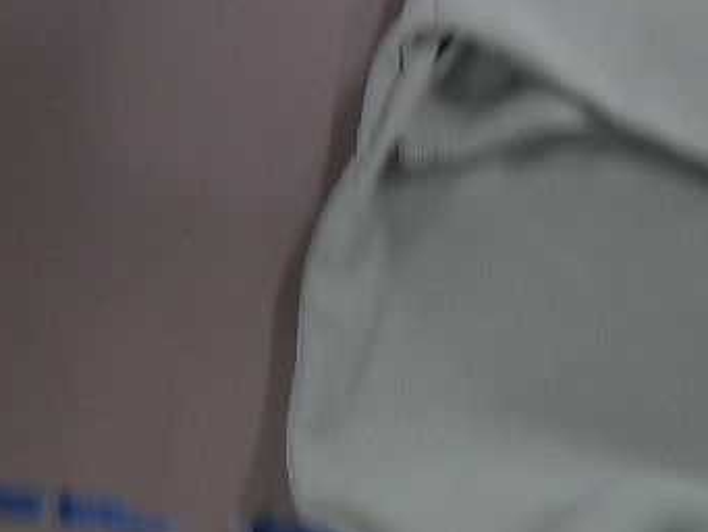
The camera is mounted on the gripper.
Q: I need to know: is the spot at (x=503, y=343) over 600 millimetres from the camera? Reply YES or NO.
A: NO.
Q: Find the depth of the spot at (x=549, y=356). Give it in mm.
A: 334 millimetres.
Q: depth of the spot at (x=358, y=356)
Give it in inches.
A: It's 13.3 inches away.
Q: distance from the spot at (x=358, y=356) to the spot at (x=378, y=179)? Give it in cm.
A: Just about 6.7 centimetres.
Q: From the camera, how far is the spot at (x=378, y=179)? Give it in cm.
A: It's about 35.8 centimetres away.
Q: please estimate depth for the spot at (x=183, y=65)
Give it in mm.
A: Around 370 millimetres.
